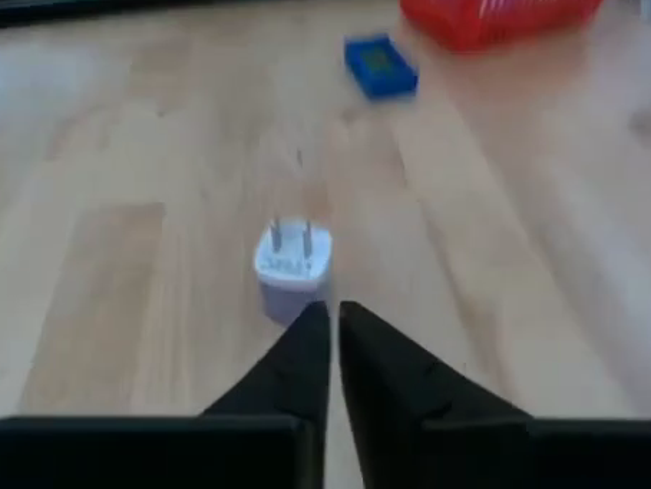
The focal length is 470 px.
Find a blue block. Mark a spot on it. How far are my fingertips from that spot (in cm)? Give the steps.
Where the fingertips would meet: pixel (329, 317), depth ≈ 11.0 cm
Blue block: pixel (383, 72), depth ≈ 31.7 cm
Ahead = object depth − fingertip depth = 31.7 − 11.0 = 20.7 cm
Right of the fingertips ≈ 5.6 cm
Down from the fingertips ≈ -13.1 cm
Distance = √(ahead² + right² + down²) = √(20.7² + 5.6² + (-13.1)²) = 25.1 cm
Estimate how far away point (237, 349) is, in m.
0.197
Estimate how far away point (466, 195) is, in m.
0.247
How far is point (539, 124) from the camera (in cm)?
28.3
